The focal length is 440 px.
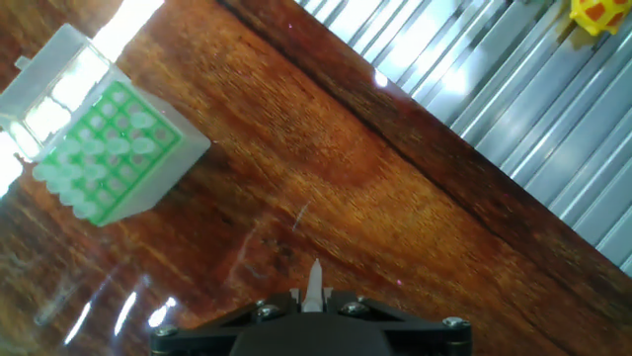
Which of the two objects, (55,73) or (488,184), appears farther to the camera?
(488,184)

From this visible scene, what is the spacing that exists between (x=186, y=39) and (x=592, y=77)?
0.512 meters

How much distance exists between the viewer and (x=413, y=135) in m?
0.564

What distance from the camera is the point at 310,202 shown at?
0.569 meters

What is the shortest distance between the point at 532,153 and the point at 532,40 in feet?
0.466

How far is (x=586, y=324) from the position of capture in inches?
22.05

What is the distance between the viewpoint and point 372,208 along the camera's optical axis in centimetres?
56.7

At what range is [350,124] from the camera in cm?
56.6

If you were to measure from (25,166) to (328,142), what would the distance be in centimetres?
39.3

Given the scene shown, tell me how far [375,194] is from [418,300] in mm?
144

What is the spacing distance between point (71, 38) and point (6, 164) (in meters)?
0.215

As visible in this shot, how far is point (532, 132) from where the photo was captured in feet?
1.841

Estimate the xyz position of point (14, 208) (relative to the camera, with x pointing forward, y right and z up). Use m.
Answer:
(0.581, -0.395, -0.044)

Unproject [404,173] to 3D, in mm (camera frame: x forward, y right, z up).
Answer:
(565, 108, 1)

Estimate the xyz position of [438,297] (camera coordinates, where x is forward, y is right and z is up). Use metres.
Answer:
(0.565, 0.152, -0.155)

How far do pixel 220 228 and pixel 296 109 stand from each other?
0.595 ft

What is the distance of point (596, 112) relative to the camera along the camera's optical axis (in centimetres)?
55.9

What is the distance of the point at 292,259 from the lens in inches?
22.47

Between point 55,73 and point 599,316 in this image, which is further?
point 599,316

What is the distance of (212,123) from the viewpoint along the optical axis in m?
0.571
